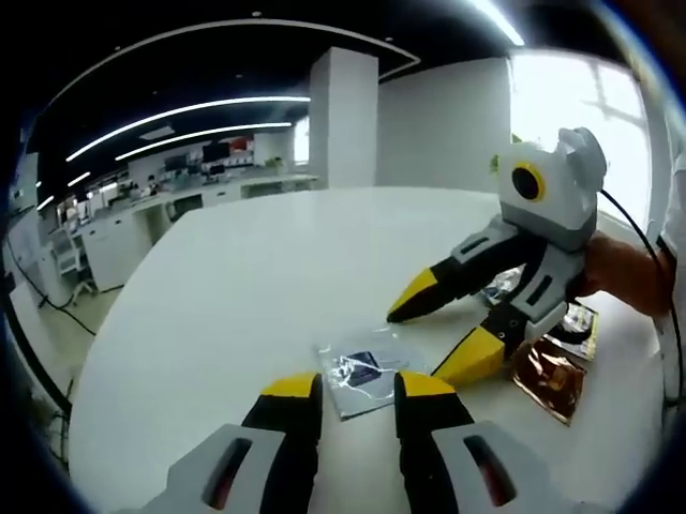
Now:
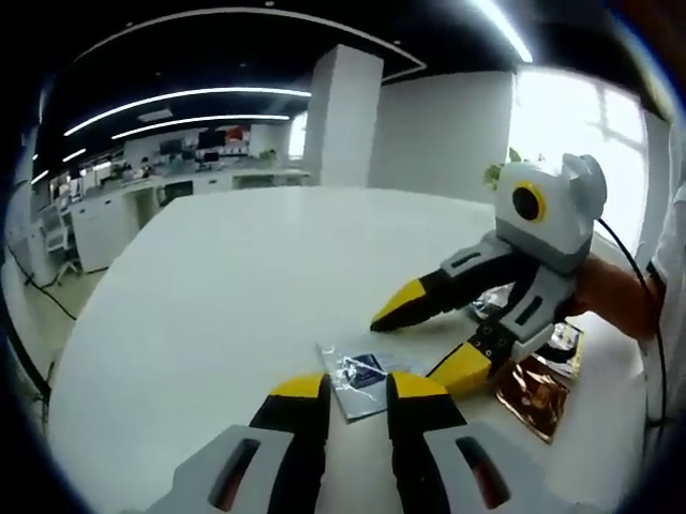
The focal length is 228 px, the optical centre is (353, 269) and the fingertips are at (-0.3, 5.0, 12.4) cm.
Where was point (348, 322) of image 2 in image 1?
[356, 319]
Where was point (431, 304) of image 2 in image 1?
[443, 292]
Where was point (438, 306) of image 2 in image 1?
[452, 293]
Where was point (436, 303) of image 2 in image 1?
[448, 291]
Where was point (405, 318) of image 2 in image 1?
[419, 308]
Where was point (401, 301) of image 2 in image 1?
[414, 291]
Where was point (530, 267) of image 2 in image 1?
[538, 247]
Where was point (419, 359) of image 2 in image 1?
[432, 349]
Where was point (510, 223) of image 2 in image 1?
[513, 204]
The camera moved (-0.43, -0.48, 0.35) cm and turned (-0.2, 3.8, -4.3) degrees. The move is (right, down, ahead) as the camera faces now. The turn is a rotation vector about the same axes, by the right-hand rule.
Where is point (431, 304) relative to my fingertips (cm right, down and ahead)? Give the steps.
Match in image 1: (443, 292)
Lens distortion: small
With the camera's turn undone = (443, 292) rotated by (0.2, -3.8, 4.3) degrees = (424, 297)
Parallax in x = 424 - 431 = -7 px, too small to triangulate
Depth ≈ 15.4 cm
Right of the camera ≈ 5.5 cm
Down from the camera ≈ 2.5 cm
Offset = (right, down, depth) - fingertips = (5.5, 2.5, 15.4) - (-0.3, 5.0, 12.4) = (5.8, -2.5, 3.0) cm
Would closing now pinch that exact spot? no
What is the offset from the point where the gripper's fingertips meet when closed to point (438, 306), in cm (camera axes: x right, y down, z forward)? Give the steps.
Match in image 1: (452, 293)
Lens distortion: small
With the camera's turn undone = (452, 293) rotated by (0.2, -3.8, 4.3) degrees = (433, 298)
Parallax in y = 298 - 306 = -8 px, too small to triangulate
Depth ≈ 15.6 cm
Right of the camera ≈ 6.2 cm
Down from the camera ≈ 2.7 cm
Offset = (right, down, depth) - fingertips = (6.2, 2.7, 15.6) - (-0.3, 5.0, 12.4) = (6.5, -2.3, 3.2) cm
Would closing now pinch that exact spot? no
